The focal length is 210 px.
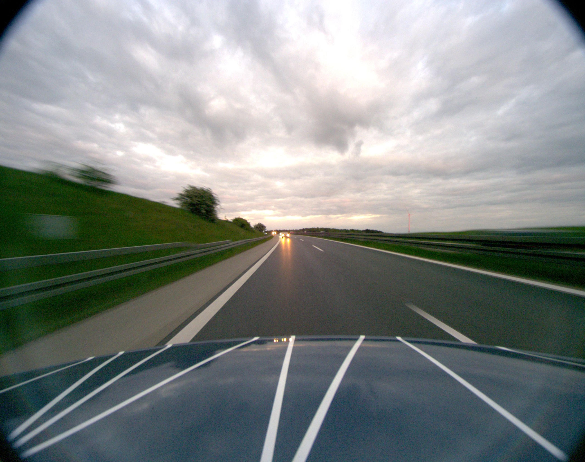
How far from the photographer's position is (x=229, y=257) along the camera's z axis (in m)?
13.2

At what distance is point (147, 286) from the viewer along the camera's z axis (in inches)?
241

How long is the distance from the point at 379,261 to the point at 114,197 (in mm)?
21772

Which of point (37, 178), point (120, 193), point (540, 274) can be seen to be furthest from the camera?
point (120, 193)

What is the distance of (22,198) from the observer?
9.97 meters

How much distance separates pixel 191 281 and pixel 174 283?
53 centimetres

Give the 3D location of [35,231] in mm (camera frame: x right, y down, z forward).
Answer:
(-9595, -72, 7651)

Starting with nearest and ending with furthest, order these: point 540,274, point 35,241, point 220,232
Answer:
point 540,274 → point 35,241 → point 220,232

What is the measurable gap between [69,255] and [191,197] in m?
25.9

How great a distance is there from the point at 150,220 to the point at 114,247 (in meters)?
7.70

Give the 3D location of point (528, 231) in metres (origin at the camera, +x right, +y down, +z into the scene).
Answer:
(25.72, -0.16, 22.45)

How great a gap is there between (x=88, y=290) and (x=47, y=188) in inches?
536

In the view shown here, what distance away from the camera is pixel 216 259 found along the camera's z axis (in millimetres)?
11941

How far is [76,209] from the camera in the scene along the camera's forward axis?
1156 cm

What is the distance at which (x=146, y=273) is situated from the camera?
5.90 meters

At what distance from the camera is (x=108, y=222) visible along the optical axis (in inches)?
485

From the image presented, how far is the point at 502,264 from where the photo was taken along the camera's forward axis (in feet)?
26.3

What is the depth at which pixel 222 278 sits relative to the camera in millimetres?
7542

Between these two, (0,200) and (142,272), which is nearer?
(142,272)

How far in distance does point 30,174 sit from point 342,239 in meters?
29.4

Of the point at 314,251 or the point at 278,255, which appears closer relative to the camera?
the point at 278,255

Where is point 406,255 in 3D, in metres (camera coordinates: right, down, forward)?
(6.42, 1.28, 11.64)

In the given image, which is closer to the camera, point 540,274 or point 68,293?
point 68,293
